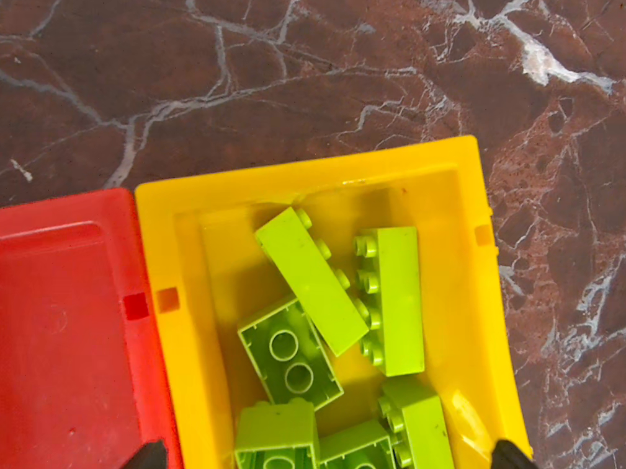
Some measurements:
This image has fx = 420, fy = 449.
the small lime green lego at pixel (x=299, y=255) overall length: 0.064 m
the small lime green lego at pixel (x=299, y=255) width estimate: 0.019 m
the small lime green brick at pixel (x=411, y=405) distance to camera: 0.194 m
Distance (the small lime green brick at pixel (x=411, y=405), the end yellow container at pixel (x=443, y=175)): 0.102 m
